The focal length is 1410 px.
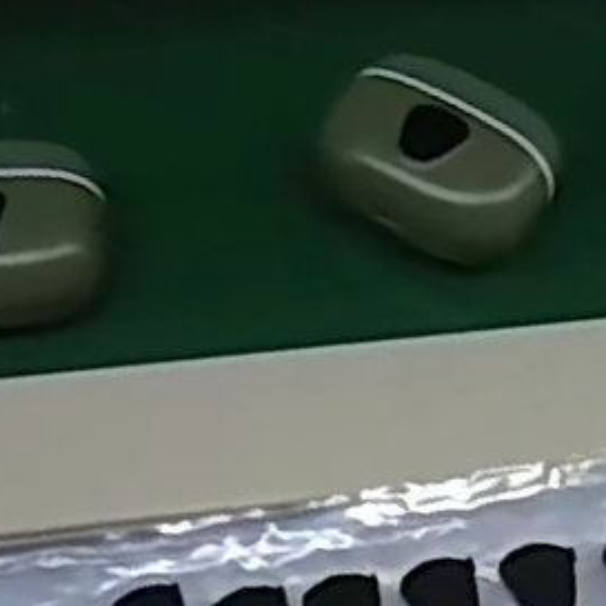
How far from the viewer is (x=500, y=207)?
1.127 ft

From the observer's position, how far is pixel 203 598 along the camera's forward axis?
0.967 ft

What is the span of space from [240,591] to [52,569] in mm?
40

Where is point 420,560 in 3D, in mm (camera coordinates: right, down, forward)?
(25, 55, 298)

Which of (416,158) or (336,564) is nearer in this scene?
(336,564)

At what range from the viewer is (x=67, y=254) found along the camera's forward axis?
1.104ft

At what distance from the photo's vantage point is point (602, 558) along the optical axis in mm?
298

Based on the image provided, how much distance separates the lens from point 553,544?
30.0 centimetres

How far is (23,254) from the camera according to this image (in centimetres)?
33.2

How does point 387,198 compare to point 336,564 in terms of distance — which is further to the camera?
point 387,198

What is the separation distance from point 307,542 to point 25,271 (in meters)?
0.094

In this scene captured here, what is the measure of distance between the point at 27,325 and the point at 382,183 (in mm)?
93

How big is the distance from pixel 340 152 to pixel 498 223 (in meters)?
0.043

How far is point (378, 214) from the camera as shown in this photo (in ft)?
1.150

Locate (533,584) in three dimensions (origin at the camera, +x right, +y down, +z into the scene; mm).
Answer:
(49, 59, 294)

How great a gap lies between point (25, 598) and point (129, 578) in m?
0.022

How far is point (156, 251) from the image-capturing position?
1.243ft

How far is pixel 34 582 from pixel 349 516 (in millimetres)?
68

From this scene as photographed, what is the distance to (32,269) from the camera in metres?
0.334

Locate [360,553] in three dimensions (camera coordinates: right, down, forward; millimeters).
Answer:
(12, 54, 301)
